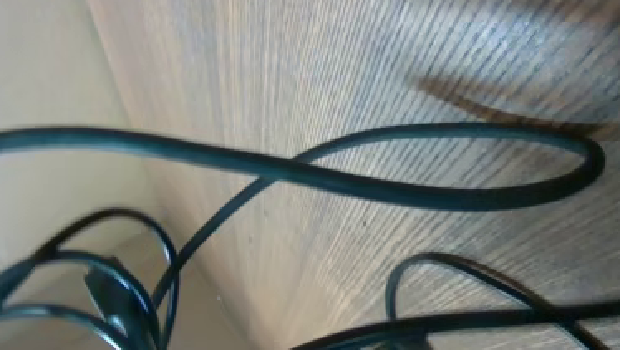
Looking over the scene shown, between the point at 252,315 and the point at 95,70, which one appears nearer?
the point at 95,70

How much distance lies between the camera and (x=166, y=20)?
1.127 feet

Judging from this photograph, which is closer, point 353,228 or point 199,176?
point 353,228

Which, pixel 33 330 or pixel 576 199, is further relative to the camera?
pixel 33 330

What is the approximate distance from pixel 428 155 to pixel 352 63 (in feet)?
0.135

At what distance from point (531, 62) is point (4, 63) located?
542mm

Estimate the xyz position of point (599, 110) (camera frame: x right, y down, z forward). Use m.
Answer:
(0.062, -0.014, 0.112)

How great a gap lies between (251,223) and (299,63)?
0.803 feet

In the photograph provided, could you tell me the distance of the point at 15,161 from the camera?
25.70 inches

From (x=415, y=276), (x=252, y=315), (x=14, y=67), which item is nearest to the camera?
(x=415, y=276)

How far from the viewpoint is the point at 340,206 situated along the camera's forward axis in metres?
0.262

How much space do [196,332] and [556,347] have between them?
836 mm

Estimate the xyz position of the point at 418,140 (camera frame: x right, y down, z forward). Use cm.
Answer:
(3.6, -1.1, 17.6)

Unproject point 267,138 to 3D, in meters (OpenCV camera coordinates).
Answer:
(-0.022, -0.019, 0.301)

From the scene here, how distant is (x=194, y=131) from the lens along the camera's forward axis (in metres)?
0.438

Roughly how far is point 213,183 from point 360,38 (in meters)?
0.324

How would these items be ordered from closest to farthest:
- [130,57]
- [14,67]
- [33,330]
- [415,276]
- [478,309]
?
[478,309], [415,276], [130,57], [14,67], [33,330]

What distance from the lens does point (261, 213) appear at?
1.309 ft

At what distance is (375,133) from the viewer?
193 millimetres

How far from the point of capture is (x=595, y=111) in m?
0.113

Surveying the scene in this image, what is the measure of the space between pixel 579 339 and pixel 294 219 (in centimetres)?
20.7

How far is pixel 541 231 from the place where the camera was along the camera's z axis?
147mm

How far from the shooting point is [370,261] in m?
0.268
